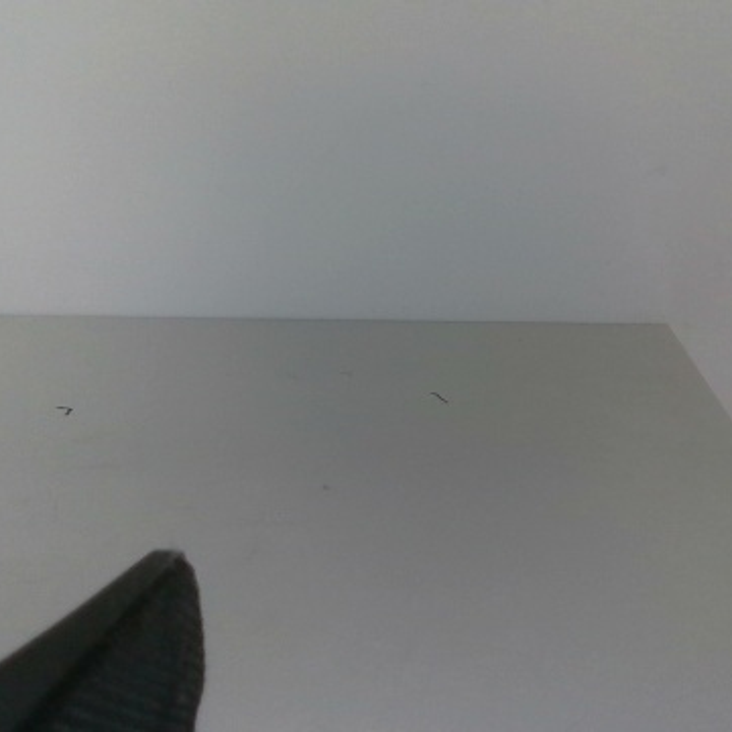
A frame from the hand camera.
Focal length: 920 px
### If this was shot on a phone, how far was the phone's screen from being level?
Approx. 64 deg.

